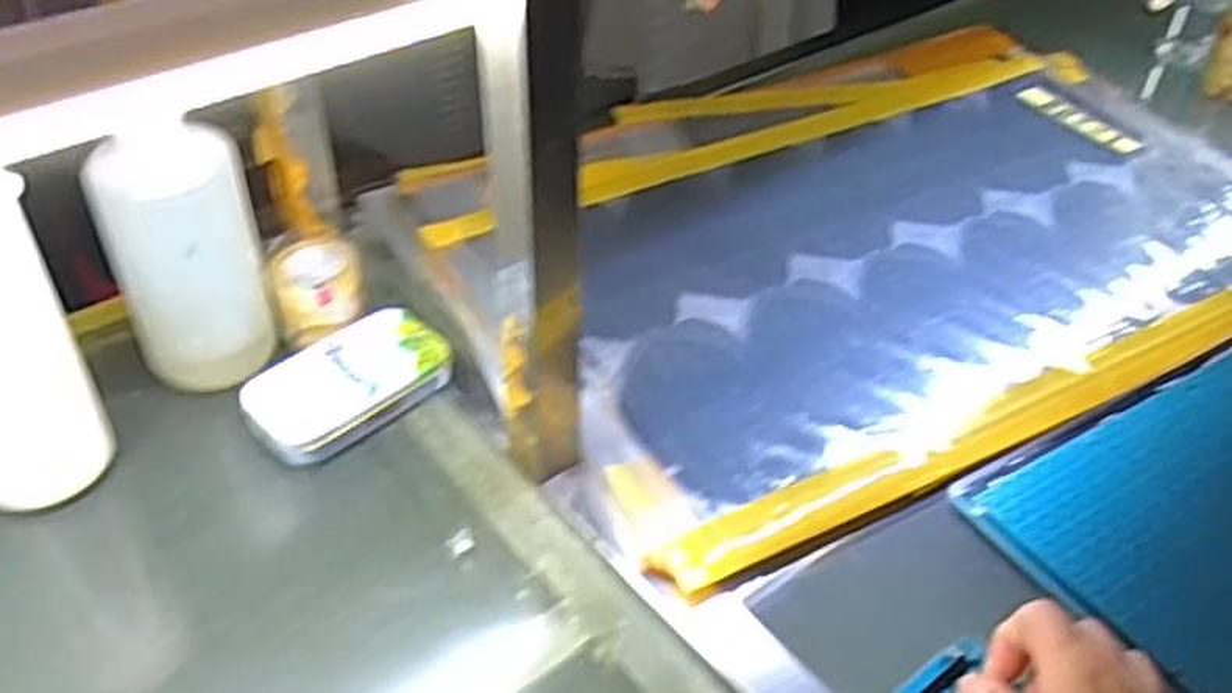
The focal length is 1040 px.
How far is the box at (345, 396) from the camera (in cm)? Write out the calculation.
Edges: (256, 437), (440, 333)
Real span ~ 12.3 cm
Span in the image = sqrt((440 - 256)**2 + (437 - 333)**2) = 211 px
Distance = focal length * real span / span in the image = 1040 * 12.3 / 211 = 60.6 cm
